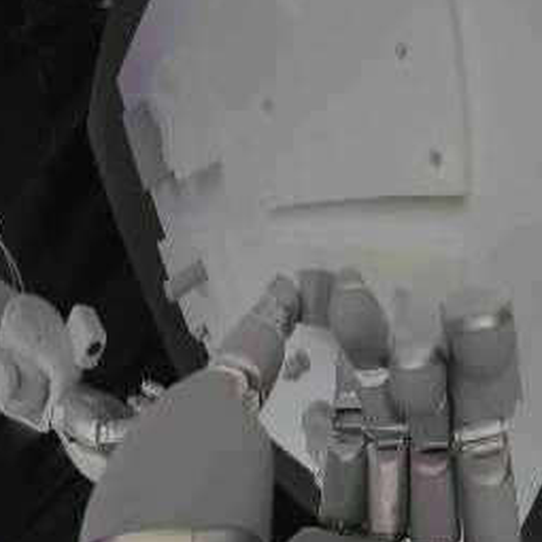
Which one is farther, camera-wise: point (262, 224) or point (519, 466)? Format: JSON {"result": "point (262, 224)"}
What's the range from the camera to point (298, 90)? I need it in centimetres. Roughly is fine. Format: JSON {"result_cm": 12}
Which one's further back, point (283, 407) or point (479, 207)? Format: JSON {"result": "point (283, 407)"}
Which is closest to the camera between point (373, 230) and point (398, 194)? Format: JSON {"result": "point (398, 194)"}
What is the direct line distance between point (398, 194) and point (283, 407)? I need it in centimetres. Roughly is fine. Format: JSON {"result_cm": 21}
